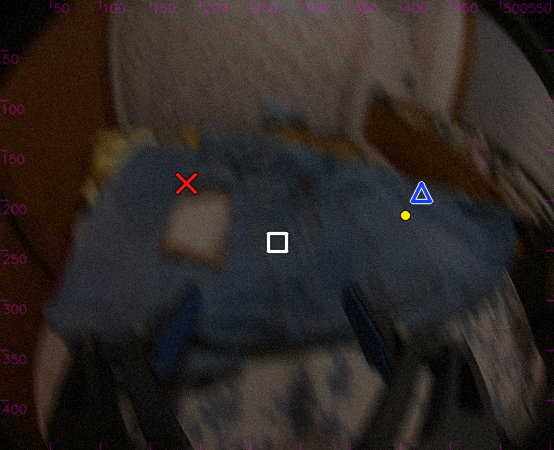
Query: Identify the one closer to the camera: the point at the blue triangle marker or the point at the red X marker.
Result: the point at the red X marker
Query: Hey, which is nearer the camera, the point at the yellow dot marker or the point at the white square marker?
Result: the point at the white square marker
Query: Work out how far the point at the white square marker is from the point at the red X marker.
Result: 10.1 centimetres
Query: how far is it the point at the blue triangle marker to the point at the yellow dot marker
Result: 10.7 centimetres
